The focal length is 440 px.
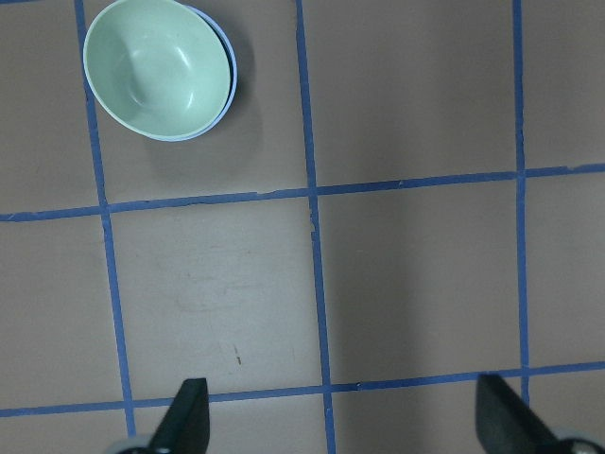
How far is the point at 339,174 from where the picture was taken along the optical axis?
50.4cm

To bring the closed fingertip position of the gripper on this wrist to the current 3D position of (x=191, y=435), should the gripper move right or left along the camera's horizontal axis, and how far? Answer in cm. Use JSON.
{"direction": "left", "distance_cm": 4.5}

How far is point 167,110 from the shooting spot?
0.487 metres

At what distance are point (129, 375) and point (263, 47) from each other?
0.414m

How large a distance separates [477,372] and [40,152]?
22.66 inches

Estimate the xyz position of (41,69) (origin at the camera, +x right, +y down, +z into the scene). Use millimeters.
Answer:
(-296, -179, 491)

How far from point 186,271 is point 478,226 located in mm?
346

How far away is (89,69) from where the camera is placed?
41.9 centimetres

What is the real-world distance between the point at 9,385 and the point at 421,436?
50.4 centimetres

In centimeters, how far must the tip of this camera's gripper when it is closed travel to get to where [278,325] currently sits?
37.1

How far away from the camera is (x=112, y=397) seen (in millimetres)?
530

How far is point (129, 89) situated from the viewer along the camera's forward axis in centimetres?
46.9

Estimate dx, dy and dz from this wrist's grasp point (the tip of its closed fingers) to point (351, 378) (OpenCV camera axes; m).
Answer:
(0.043, 0.124, 0.371)

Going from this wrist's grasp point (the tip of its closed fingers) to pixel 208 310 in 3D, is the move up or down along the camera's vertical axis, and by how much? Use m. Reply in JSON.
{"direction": "down", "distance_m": 0.040}

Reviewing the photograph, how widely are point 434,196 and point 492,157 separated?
0.257ft

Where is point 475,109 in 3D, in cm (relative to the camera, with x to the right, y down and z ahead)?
(19.3, -13.5, 49.6)

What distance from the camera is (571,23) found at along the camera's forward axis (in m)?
0.485

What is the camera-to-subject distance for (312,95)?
1.621ft

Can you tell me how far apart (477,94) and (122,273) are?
45.8cm

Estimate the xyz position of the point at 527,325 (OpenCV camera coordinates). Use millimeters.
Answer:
(266, 116, 524)

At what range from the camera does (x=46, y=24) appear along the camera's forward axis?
0.485 metres

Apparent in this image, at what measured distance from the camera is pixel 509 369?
530 millimetres
